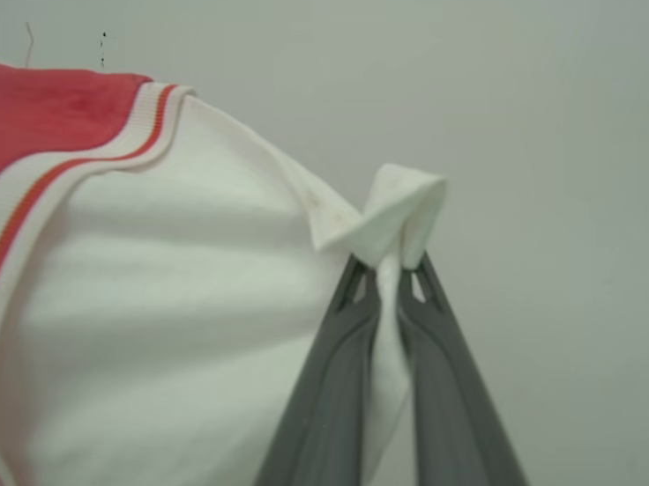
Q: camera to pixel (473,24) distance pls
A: 355 millimeters or so.
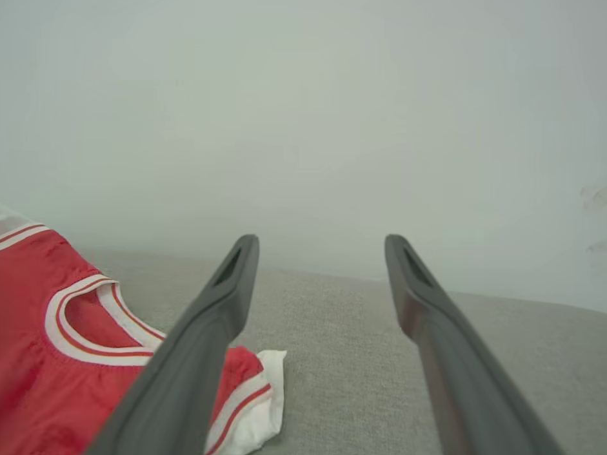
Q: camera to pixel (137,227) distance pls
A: 701 millimeters or so.
